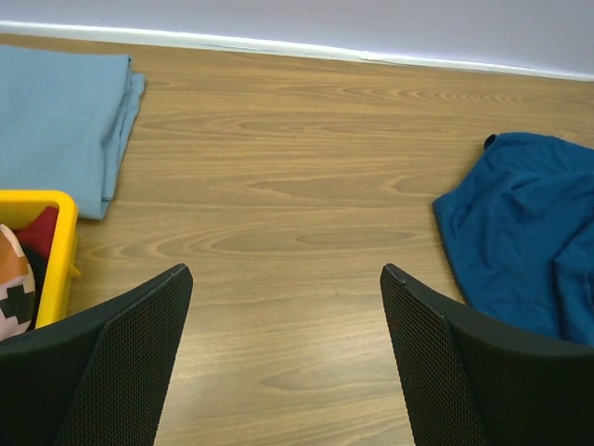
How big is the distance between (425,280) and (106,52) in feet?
1.683

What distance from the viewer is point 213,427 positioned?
0.322 meters

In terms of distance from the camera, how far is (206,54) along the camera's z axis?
522 millimetres

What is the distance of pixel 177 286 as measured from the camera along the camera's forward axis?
0.438ft

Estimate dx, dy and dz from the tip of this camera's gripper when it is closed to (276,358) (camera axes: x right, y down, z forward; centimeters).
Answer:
(-1.7, 11.0, 20.9)

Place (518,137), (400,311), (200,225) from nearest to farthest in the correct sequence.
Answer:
(400,311), (200,225), (518,137)

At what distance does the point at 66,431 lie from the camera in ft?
0.236

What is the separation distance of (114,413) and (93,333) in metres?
0.024

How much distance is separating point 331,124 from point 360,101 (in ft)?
0.230

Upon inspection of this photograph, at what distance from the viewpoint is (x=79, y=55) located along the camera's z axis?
443 millimetres

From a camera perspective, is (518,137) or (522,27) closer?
(518,137)

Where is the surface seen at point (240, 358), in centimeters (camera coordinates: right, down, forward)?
(-5.7, 12.7, 35.2)

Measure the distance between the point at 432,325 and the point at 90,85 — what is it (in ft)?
1.561

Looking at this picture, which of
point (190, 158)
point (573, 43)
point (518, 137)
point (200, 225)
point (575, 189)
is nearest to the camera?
point (200, 225)

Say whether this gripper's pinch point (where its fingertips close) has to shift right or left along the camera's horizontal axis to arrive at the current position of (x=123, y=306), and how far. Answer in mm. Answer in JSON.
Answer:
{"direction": "left", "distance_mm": 41}

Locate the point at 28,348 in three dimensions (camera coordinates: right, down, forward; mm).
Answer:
(-50, 22, 66)

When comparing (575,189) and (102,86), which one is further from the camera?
(575,189)

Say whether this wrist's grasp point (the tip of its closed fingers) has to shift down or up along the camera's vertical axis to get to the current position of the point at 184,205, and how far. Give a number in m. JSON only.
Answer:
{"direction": "up", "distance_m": 0.043}

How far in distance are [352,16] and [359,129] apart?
18.4cm

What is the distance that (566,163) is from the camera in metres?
0.570

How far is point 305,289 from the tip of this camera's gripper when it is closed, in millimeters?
251

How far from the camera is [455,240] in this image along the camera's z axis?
46.1 cm

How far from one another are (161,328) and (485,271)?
1.421 feet

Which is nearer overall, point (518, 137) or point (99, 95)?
point (99, 95)

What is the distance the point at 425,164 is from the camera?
51.1 centimetres

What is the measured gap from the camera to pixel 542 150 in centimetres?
56.9

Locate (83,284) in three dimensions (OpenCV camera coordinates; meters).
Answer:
(-0.211, 0.056, 0.353)
